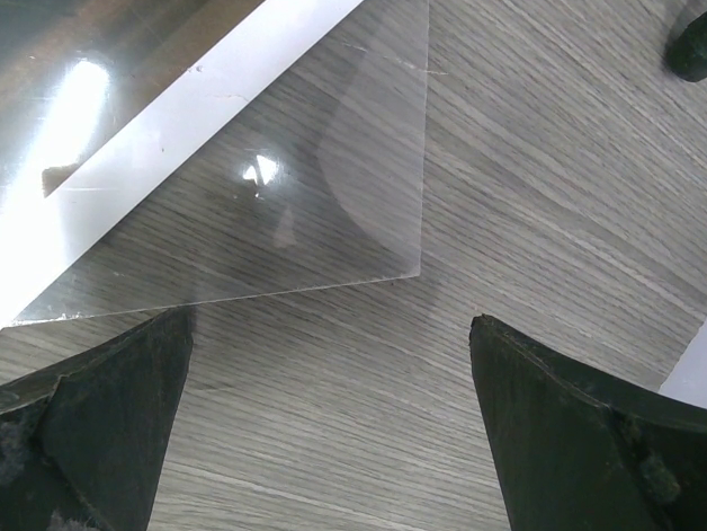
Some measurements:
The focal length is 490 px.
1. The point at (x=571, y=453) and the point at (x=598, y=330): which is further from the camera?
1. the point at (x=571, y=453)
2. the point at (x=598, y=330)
2.
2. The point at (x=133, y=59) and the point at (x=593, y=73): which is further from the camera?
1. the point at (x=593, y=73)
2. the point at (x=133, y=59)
1.
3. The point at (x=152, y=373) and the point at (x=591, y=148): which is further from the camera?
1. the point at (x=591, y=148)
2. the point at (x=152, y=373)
1.
